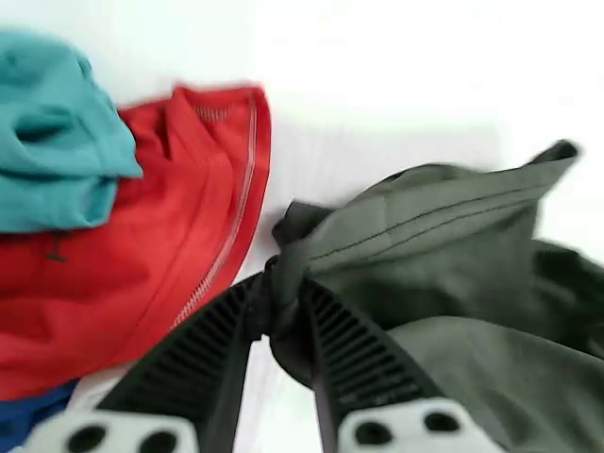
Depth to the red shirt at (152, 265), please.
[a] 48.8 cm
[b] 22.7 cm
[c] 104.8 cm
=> [b] 22.7 cm
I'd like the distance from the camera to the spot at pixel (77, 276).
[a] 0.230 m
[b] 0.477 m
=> [a] 0.230 m
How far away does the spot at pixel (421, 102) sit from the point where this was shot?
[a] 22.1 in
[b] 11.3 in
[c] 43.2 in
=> [b] 11.3 in
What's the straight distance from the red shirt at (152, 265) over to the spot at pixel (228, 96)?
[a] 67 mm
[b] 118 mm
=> [b] 118 mm
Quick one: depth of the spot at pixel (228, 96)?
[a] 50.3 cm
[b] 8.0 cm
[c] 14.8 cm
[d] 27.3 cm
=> [d] 27.3 cm
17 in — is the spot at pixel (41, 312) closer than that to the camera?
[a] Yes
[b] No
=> [a] Yes
